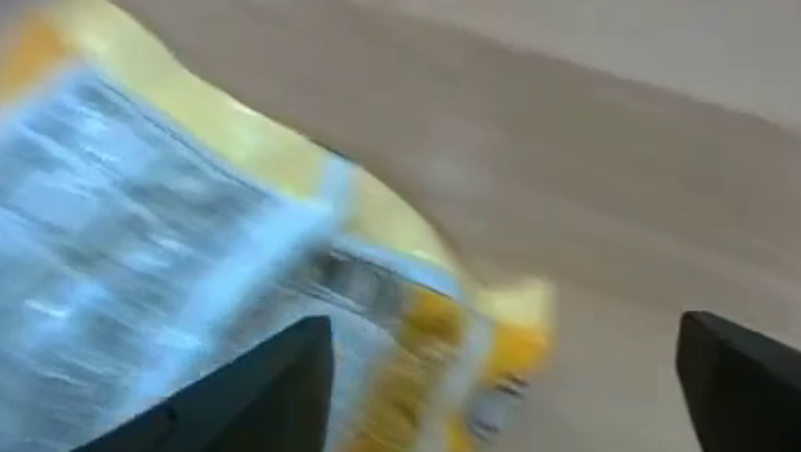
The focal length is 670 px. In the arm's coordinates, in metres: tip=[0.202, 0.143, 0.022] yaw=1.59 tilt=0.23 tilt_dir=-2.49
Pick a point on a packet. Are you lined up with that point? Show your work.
Packet: pixel (158, 262)
Spot straight below the gripper: (527, 315)
Offset right in the picture ≈ -0.064 m
Offset up in the picture ≈ 0.012 m
Picture right, in the arm's axes = (cos(yaw), sin(yaw)) = (cos(1.59), sin(1.59)) = (-0.019, 1.000)
Picture up, in the arm's axes = (-sin(yaw), cos(yaw)) = (-1.000, -0.019)
Move = offset right × picture right + offset up × picture up = -0.064 × (-0.019, 1.000) + 0.012 × (-1.000, -0.019) = (-0.011, -0.064) m
New position = tip + move = (0.202, 0.143) + (-0.011, -0.064) = (0.191, 0.079) m
Length of the move = √((-0.011)² + (-0.064)²) = 0.065 m
Lined up (within 0.02 m)? 0.065 ≥ 0.02, so no
